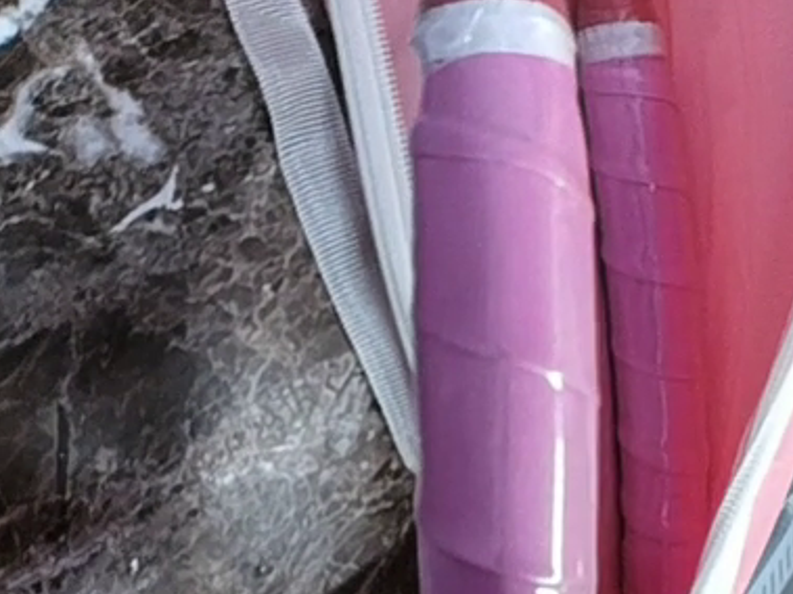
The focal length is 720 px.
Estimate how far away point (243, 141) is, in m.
0.143
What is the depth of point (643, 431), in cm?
15.3
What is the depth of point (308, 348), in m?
0.156
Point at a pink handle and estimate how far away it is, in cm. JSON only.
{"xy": [505, 247], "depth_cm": 8.7}
